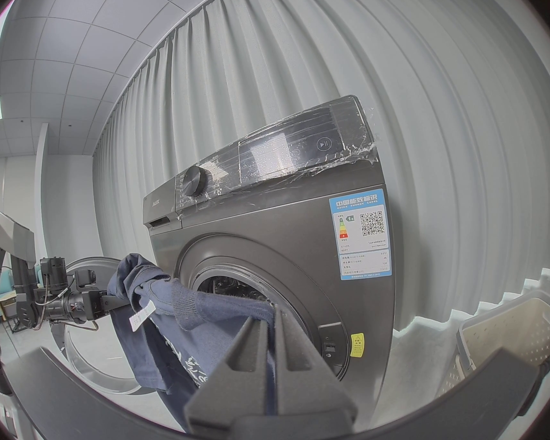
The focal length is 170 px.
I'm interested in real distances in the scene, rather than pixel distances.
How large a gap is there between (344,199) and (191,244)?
0.323 metres

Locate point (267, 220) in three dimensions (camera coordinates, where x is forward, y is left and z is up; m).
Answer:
(0.247, 0.011, -0.001)

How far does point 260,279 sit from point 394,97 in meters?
0.928

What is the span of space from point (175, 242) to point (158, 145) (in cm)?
126.1

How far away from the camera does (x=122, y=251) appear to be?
177.3 cm

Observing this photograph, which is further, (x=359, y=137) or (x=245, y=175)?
(x=245, y=175)

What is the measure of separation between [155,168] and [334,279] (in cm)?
148.7

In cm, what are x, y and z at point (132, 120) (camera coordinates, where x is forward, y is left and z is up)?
(135.9, 163.8, 115.7)

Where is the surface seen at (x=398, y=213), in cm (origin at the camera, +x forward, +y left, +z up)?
(59.4, -50.3, 2.4)

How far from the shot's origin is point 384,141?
0.576 metres

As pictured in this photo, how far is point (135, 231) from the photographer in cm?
145.2

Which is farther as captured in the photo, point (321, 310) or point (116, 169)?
point (116, 169)

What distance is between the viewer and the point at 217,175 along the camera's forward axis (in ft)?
0.894

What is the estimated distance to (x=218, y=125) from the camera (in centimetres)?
87.1

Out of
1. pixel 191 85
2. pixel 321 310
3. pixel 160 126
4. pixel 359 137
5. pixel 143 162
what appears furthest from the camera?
pixel 143 162

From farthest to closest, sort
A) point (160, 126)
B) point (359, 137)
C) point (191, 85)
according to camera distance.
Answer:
point (160, 126)
point (191, 85)
point (359, 137)

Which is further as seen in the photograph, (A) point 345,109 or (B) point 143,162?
(B) point 143,162

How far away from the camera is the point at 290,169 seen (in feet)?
0.688

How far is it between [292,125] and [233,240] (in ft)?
0.689

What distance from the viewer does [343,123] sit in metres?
0.181

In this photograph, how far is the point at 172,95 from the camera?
1.007 m

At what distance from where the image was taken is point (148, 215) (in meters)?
0.405

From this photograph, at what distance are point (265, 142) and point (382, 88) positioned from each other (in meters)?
0.812
